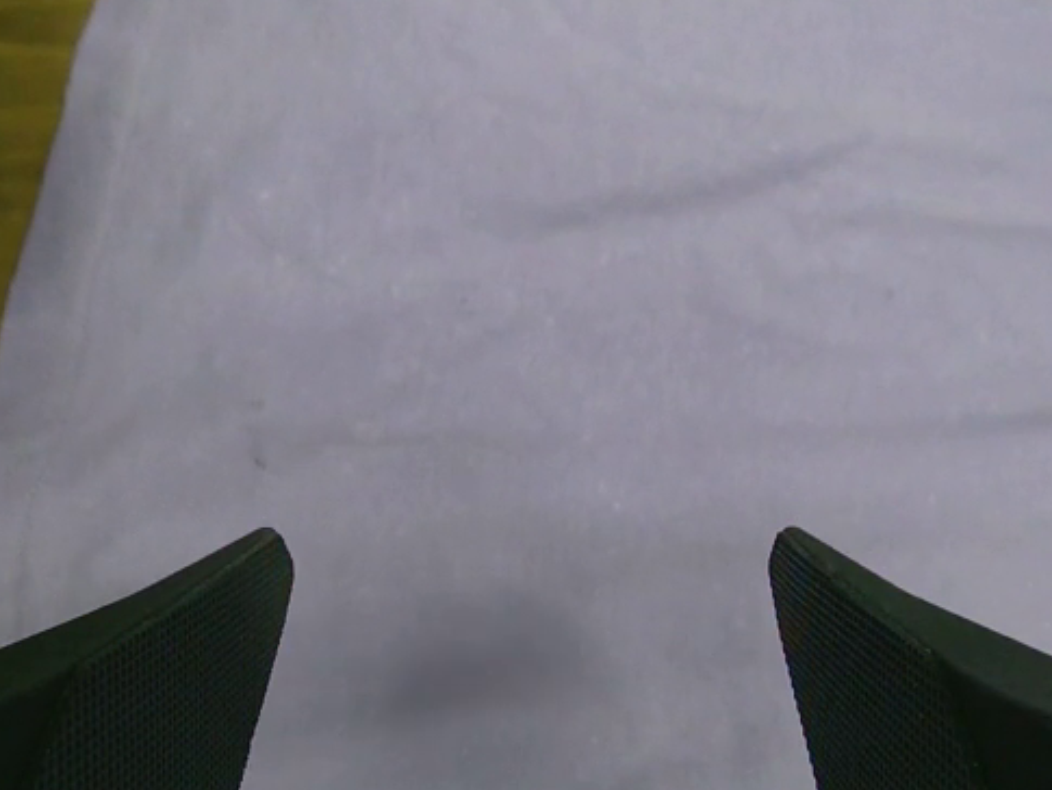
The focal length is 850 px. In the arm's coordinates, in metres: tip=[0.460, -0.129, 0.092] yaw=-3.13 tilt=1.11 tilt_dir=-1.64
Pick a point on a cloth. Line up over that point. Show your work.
Cloth: at (519, 259)
Going straight down, the gripper lands at: (496, 577)
Error right in the image: about 0.006 m
Error up in the image: about 0.086 m
Image right, in the arm's axes = (cos(yaw), sin(yaw)) = (cos(-3.13), sin(-3.13)) = (-1.000, -0.012)
Image up, in the arm's axes = (-sin(yaw), cos(yaw)) = (0.012, -1.000)
Move = error right * image right + error up * image up = 0.006 * (-1.000, -0.012) + 0.086 * (0.012, -1.000) = (-0.005, -0.086) m
Target = tip + move = (0.460, -0.129) + (-0.005, -0.086) = (0.455, -0.215) m
Length of the move = sqrt((-0.005)^2 + (-0.086)^2) = 0.086 m
Already lined up (within 0.02 m)? 0.086 >= 0.02, so no
